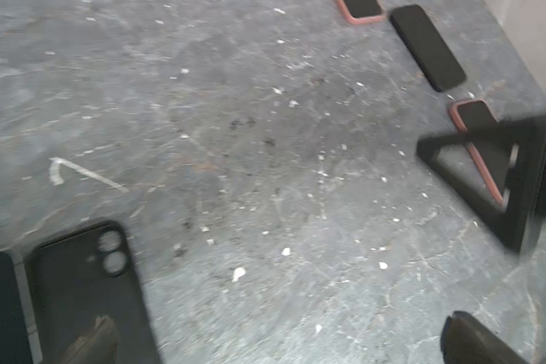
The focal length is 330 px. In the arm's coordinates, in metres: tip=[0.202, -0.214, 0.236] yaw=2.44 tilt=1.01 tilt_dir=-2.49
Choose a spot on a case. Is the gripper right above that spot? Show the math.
Case: at (98, 303)
Where the gripper would land: (195, 345)
Offset right in the image ≈ -0.080 m
Offset up in the image ≈ 0.028 m
Image right, in the arm's axes = (cos(yaw), sin(yaw)) = (cos(2.44), sin(2.44)) = (-0.764, 0.645)
Image up, in the arm's axes = (-sin(yaw), cos(yaw)) = (-0.645, -0.764)
Move = offset right × image right + offset up × image up = -0.080 × (-0.764, 0.645) + 0.028 × (-0.645, -0.764) = (0.043, -0.073) m
Target = tip + move = (0.202, -0.214) + (0.043, -0.073) = (0.245, -0.287) m
Length of the move = √(0.043² + (-0.073)²) = 0.085 m
Lined up (within 0.02 m)? 0.085 ≥ 0.02, so no
